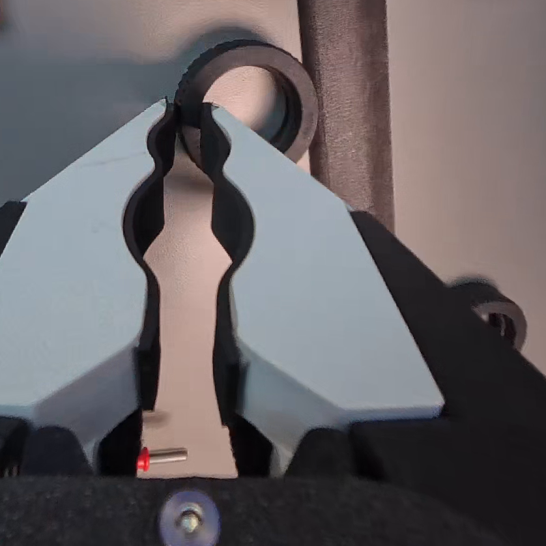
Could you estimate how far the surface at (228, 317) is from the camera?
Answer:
0.079 metres.
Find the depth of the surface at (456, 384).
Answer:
0.075 metres.
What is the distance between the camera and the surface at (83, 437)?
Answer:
0.074 metres.
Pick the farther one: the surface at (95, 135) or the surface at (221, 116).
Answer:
The surface at (95, 135).
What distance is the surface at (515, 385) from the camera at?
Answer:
0.077 metres.
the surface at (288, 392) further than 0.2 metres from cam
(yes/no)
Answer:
No.
